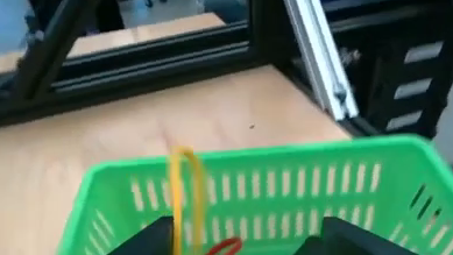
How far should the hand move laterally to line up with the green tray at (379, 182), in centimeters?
6.6 centimetres right

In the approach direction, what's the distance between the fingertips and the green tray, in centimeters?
About 6.6 centimetres

